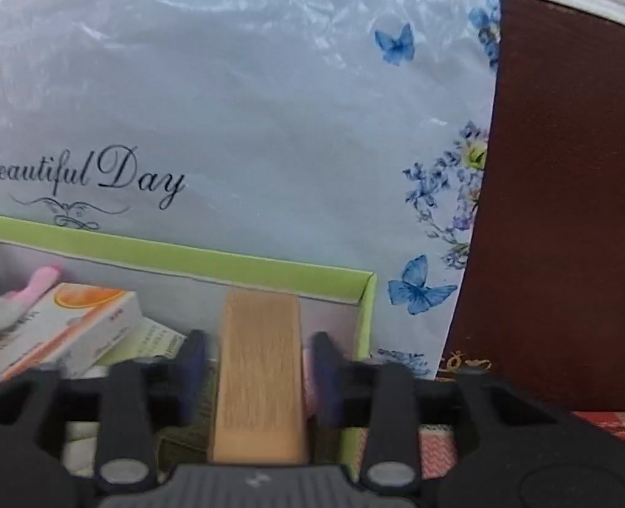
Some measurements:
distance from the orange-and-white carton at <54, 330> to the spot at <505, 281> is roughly 24.1 cm
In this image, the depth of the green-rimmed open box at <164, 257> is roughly 25.2 cm.
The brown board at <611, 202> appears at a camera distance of 21.0 cm.
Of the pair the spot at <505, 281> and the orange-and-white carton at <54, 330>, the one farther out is the spot at <505, 281>.
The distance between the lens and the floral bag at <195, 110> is 21.6 cm.
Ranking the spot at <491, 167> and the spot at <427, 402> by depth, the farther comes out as the spot at <491, 167>.
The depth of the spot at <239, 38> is 19.8 cm.
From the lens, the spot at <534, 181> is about 21.2 cm away.
